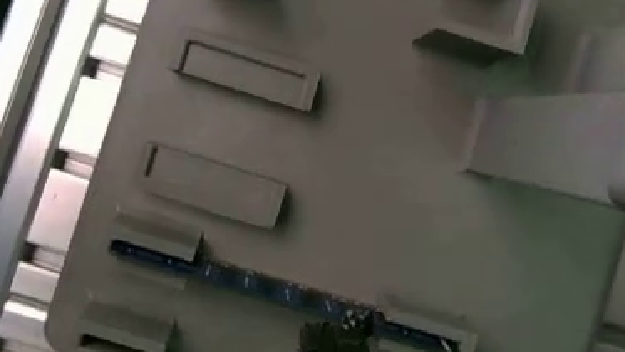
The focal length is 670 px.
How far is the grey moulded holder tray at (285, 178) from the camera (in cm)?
27.8
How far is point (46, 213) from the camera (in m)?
0.270
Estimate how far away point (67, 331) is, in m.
0.262
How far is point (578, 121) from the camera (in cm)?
17.6
